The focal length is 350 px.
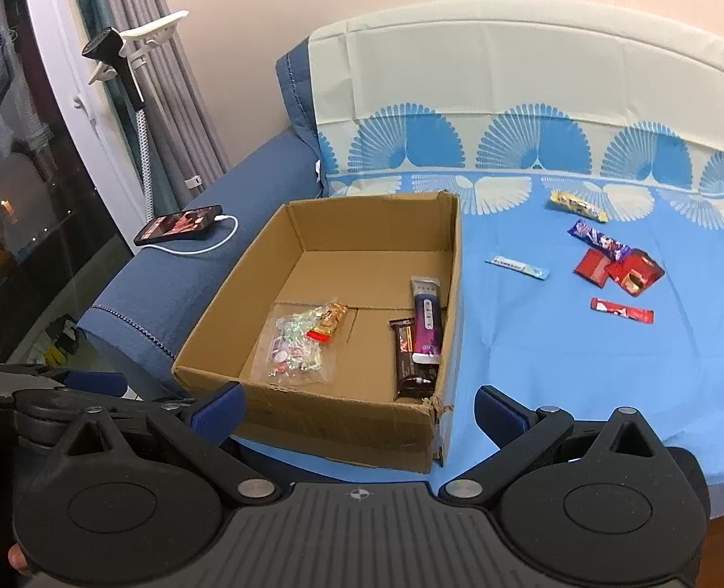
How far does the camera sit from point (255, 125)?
1.044 meters

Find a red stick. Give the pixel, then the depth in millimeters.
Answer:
(622, 311), 407 millimeters

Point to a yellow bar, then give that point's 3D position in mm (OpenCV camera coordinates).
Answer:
(579, 206), at (415, -171, 570)

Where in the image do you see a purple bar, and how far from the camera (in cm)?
(598, 241), 49.7 cm

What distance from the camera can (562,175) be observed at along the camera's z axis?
67.7 cm

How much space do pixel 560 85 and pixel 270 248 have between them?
2.237 feet

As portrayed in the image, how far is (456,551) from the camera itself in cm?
4.0

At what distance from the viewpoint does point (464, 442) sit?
1.136ft

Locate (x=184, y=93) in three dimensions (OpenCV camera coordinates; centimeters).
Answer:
(-58.1, -66.5, 91.7)

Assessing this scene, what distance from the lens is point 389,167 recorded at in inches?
31.45

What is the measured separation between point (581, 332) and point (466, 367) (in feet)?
0.565

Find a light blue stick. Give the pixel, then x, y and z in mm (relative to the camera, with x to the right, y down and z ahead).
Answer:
(517, 266), at (249, -45, 526)

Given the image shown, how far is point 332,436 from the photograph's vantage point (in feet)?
1.071

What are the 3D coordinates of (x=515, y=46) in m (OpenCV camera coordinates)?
(0.322, -0.525, 0.559)

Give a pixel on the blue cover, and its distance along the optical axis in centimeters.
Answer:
[576,365], 37.4 centimeters

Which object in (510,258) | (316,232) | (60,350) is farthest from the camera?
(60,350)

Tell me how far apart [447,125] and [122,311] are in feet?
2.354

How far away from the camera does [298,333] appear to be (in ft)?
1.539

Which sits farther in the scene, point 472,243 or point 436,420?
point 472,243

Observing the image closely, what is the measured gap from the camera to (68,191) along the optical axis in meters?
0.924

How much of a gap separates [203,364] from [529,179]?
0.728 meters

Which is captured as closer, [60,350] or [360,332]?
[360,332]
